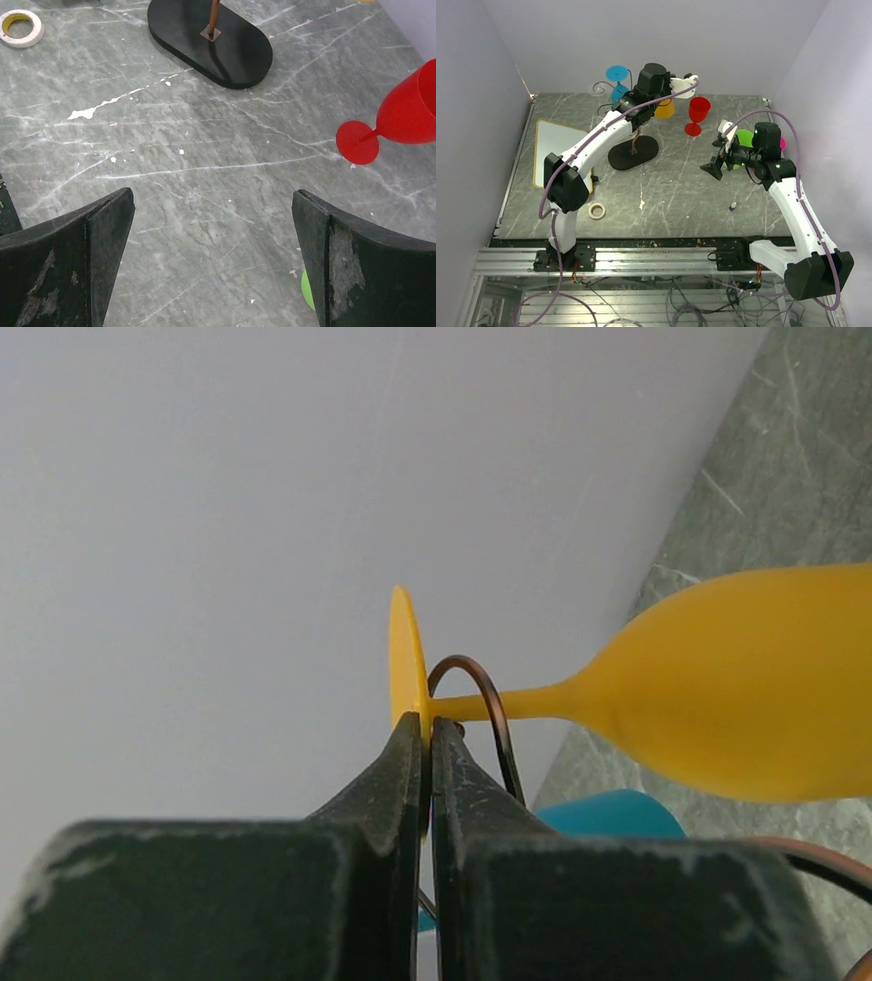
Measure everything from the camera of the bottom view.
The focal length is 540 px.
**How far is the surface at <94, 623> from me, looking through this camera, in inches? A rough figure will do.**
15 in

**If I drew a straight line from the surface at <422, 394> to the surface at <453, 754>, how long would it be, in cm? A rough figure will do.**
32 cm

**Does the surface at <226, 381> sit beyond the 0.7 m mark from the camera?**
No

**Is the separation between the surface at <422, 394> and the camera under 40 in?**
Yes

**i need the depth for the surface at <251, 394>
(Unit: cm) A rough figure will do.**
33 cm

